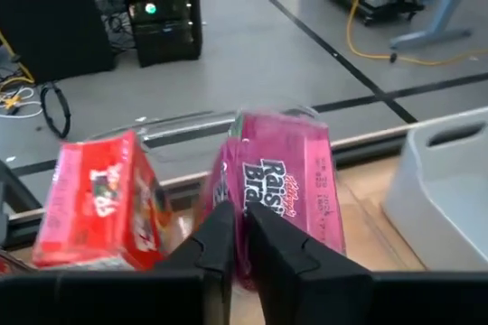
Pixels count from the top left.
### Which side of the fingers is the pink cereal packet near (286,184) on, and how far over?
1.7cm to the right

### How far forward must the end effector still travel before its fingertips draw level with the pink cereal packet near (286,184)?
0.7cm

